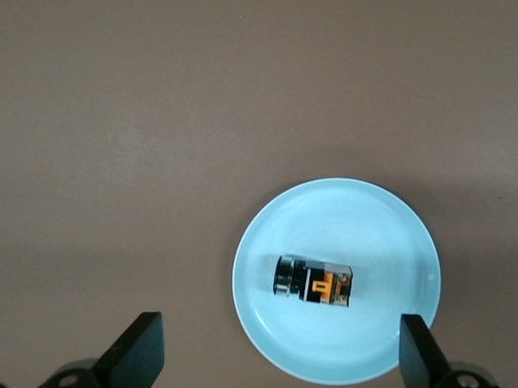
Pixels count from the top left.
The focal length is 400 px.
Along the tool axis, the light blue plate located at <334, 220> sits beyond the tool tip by 21 cm.
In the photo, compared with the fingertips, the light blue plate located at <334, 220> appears higher.
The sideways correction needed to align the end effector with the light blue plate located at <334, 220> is 4 cm right.
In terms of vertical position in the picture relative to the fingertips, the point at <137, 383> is further down.
